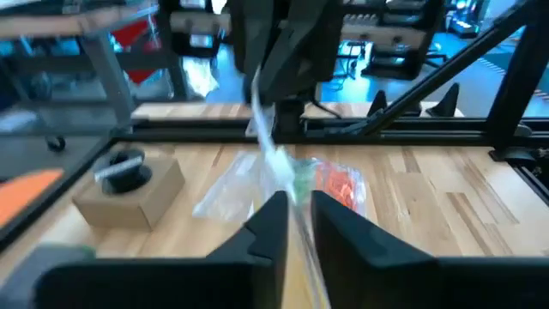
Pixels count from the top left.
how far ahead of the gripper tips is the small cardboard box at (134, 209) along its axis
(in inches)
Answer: 8.5 inches
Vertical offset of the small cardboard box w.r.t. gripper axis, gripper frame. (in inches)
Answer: Down: 5.2 inches
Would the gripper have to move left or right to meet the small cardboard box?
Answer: Left
